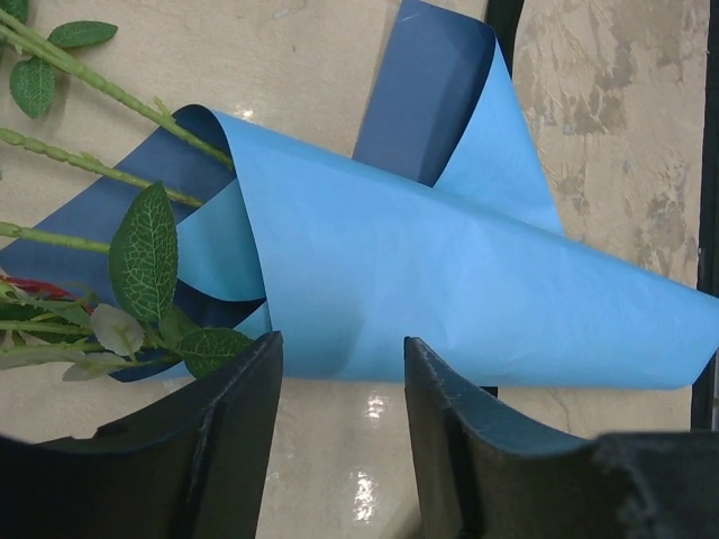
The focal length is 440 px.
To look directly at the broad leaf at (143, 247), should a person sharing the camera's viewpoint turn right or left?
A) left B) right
A) left
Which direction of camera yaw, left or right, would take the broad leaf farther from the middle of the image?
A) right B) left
A) right
